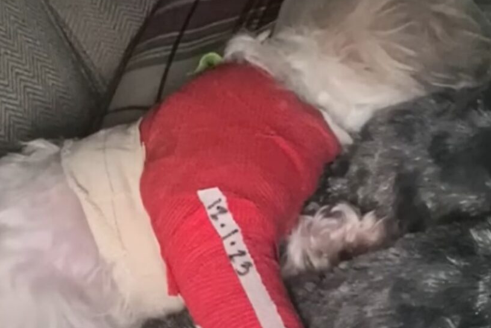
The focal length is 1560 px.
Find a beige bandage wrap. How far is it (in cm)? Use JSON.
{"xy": [121, 215], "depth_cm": 119.6}
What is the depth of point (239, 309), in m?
1.090
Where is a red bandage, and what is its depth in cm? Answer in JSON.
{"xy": [234, 206], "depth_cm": 113.6}
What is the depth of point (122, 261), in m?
1.202
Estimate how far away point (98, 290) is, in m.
1.219
